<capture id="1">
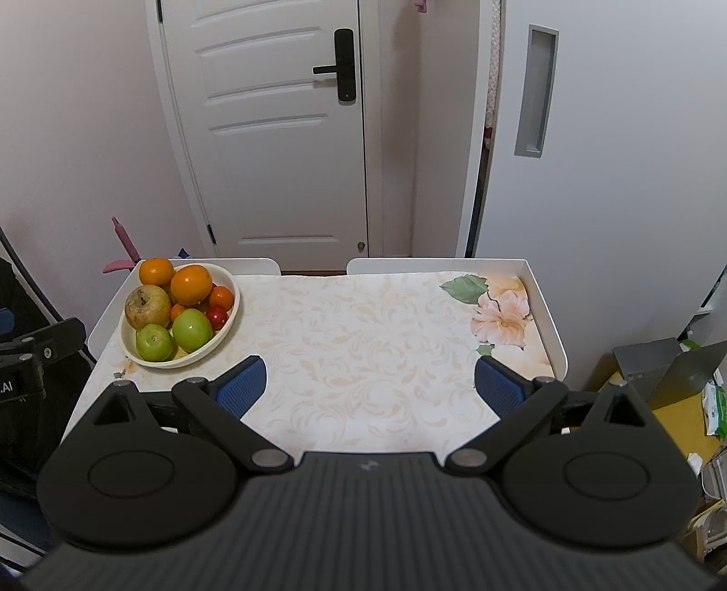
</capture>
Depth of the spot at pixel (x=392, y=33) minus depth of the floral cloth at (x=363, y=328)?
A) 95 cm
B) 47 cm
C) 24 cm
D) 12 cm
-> B)
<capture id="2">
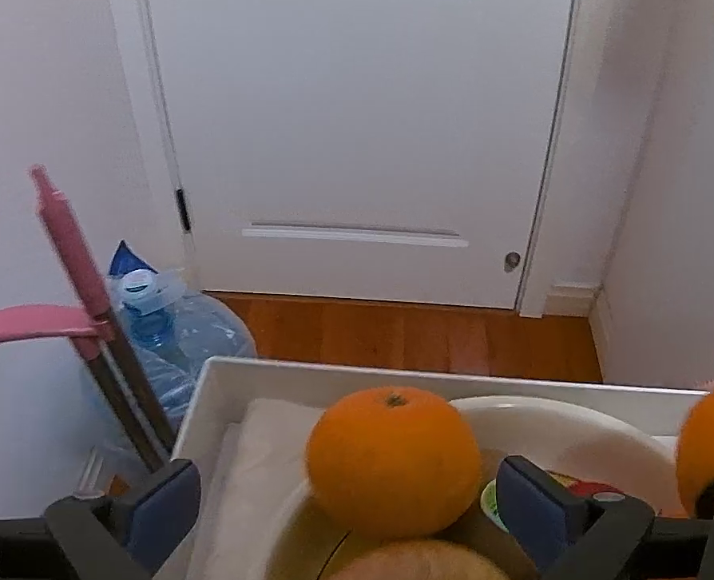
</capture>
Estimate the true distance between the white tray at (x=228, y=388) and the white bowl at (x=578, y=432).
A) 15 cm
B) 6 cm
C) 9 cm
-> A)
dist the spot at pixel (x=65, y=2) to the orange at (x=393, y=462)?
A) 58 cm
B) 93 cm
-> B)
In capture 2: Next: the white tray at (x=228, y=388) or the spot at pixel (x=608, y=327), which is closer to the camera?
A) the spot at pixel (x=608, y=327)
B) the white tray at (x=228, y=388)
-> B)
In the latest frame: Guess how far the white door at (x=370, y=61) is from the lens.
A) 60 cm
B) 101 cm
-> B)
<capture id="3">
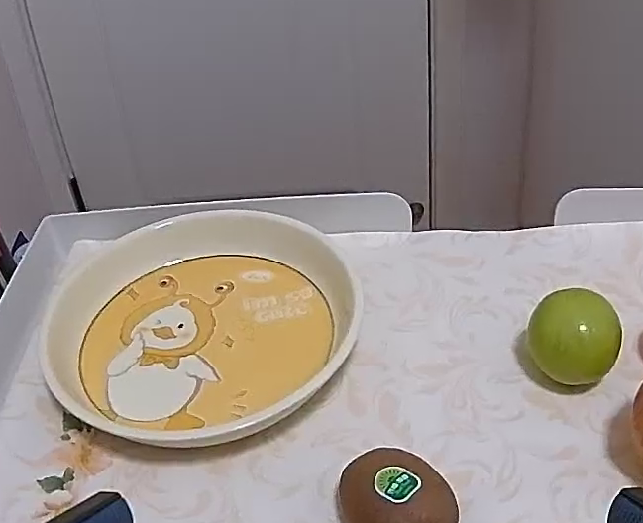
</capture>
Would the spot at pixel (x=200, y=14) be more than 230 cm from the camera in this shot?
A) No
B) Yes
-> A)
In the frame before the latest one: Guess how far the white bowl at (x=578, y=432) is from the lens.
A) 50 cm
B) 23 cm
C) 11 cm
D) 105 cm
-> B)
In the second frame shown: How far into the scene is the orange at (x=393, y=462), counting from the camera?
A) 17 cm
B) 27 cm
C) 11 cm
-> A)
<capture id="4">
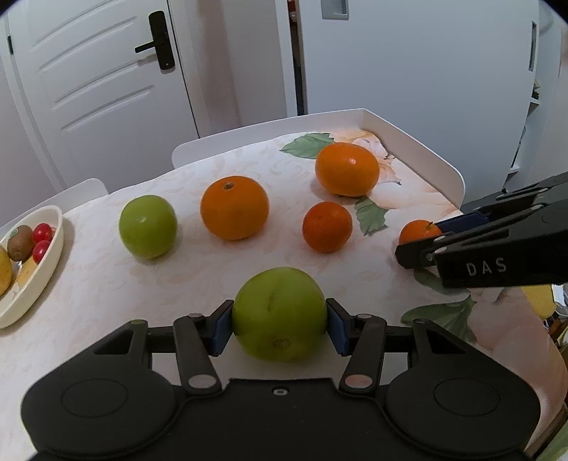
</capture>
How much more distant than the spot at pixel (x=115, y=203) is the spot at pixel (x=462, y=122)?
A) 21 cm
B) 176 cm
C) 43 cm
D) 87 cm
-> A)
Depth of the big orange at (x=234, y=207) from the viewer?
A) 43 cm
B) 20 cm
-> B)
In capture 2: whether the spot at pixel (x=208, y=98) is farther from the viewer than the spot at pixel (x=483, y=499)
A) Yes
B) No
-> A)
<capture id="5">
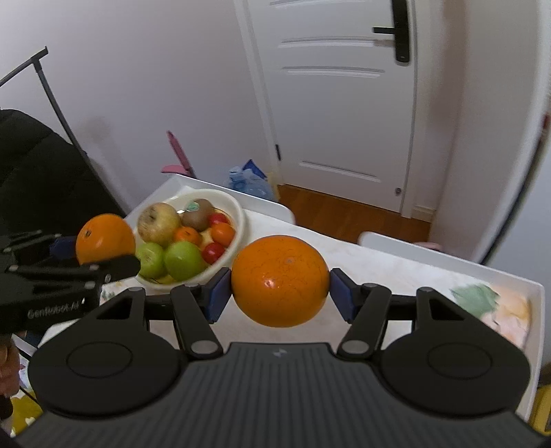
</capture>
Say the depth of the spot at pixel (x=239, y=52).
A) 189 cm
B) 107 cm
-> B)
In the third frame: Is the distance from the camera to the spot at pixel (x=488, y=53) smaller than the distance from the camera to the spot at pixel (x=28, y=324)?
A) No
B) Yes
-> A)
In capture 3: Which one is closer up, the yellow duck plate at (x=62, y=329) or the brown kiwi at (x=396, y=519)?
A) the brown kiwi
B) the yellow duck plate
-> A)
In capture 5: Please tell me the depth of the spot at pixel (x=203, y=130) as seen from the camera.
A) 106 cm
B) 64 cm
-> A)
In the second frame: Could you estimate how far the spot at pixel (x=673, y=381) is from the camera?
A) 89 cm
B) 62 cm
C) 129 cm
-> A)
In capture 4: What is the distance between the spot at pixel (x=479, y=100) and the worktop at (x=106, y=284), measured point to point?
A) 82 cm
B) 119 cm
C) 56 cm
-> A)
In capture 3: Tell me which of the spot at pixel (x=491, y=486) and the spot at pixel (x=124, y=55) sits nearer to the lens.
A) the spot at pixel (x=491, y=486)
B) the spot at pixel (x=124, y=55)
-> A)
